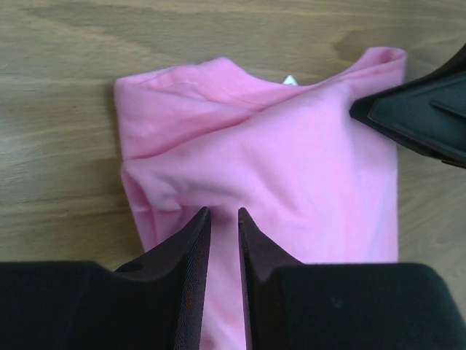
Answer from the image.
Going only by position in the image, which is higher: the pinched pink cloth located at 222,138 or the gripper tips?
The pinched pink cloth located at 222,138

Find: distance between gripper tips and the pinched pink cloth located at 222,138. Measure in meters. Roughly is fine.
Approximately 0.04 m

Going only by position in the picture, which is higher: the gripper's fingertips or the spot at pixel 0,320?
The gripper's fingertips

